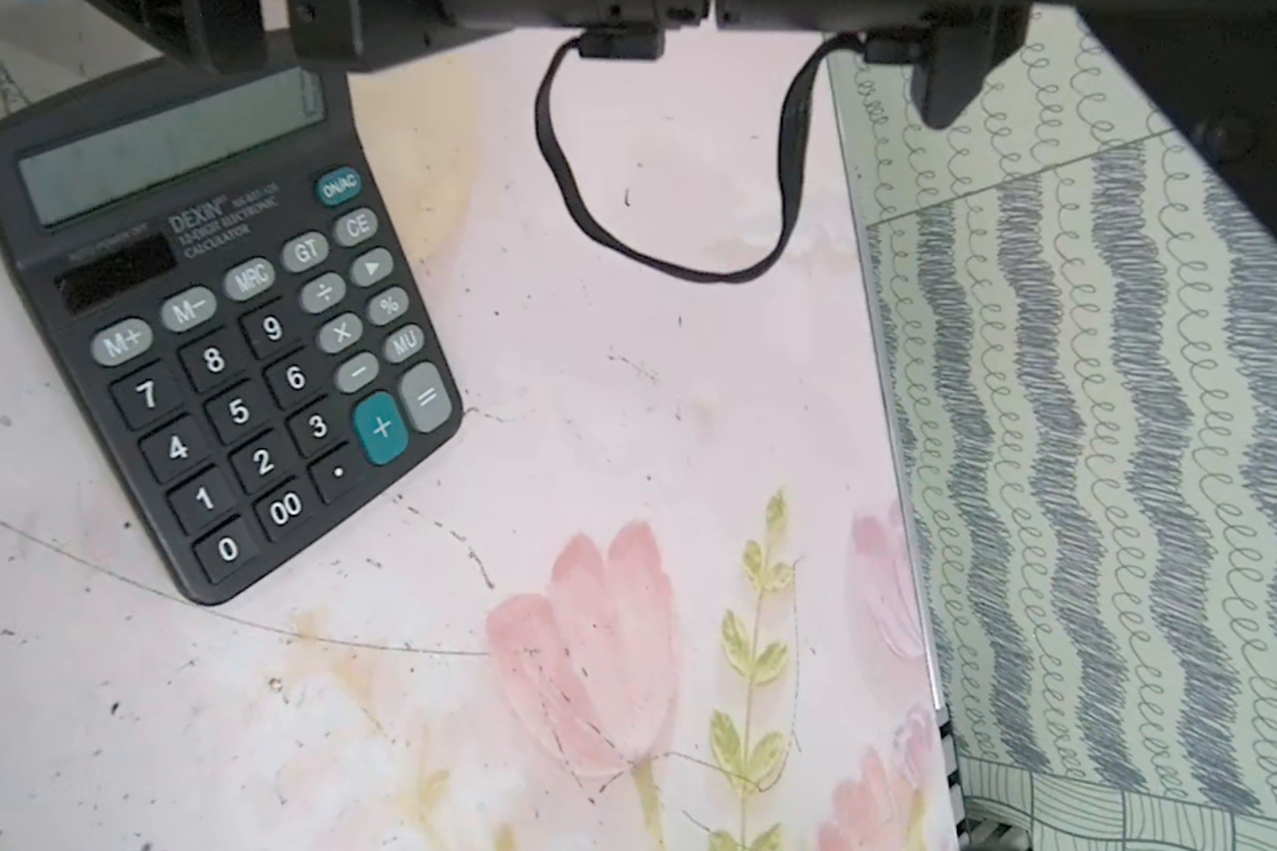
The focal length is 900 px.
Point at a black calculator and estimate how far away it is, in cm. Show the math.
Position in the image: (187, 212)
Edge pixels: (65, 380), (395, 238)
Size in pixels = √((395 − 65)² + (380 − 238)²) = 359 px
Actual size ≈ 11.6 cm
Depth = focal length × actual size ÷ size in pixels = 900 × 11.6 ÷ 359 = 29.1 cm
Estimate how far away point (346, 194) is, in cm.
31.3
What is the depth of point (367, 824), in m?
0.318
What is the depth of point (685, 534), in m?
0.432
